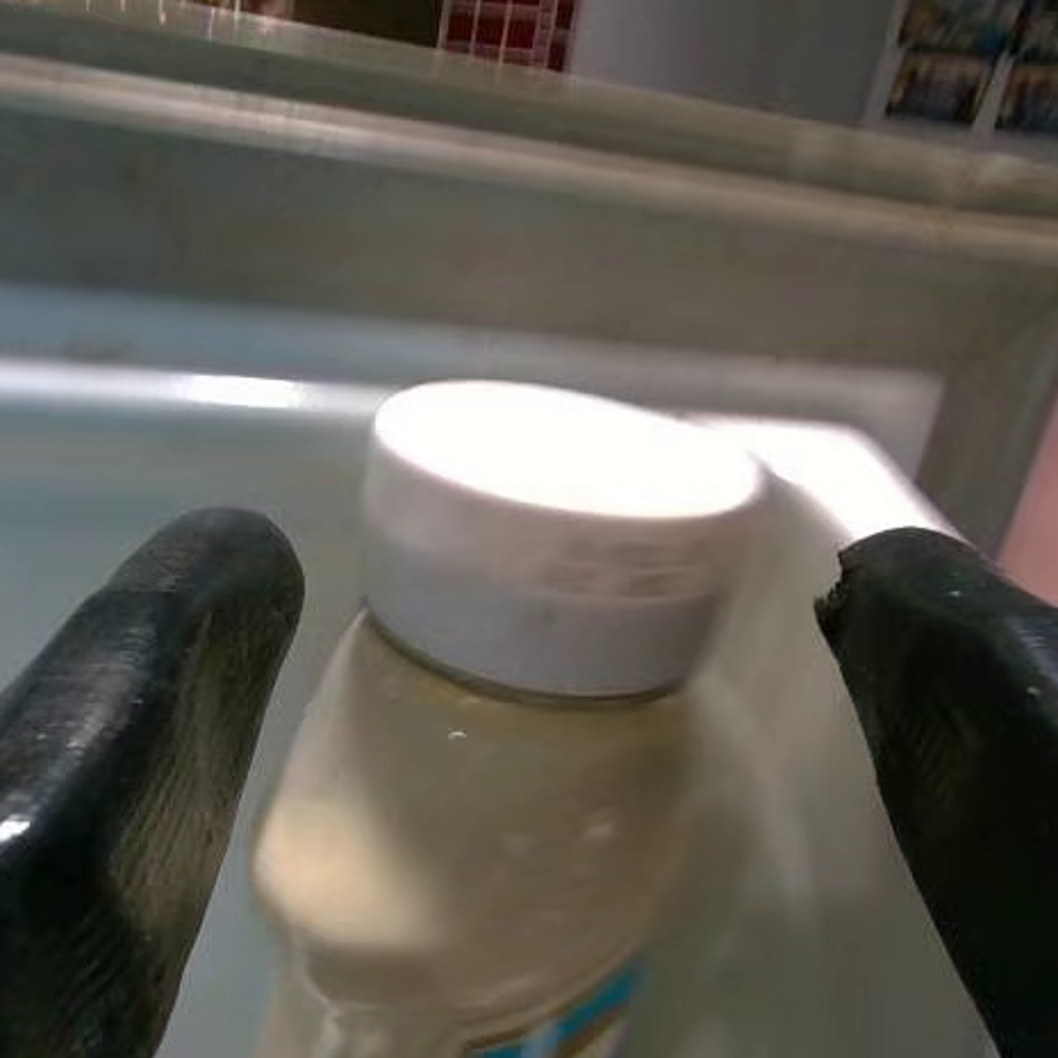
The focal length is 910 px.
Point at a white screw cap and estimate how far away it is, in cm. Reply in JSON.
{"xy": [554, 531], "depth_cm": 8.3}
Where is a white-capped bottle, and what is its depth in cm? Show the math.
Position in the image: (472, 829)
Edge pixels: (310, 705), (685, 790)
Span in the image = √((685 - 310)² + (790 - 705)²) = 385 px
Actual span ≈ 4.3 cm
Distance = focal length · actual span / span in the image = 910 · 4.3 / 385 = 10.2 cm
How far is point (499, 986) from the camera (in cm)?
9.3
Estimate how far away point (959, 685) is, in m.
0.075
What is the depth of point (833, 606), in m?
0.098
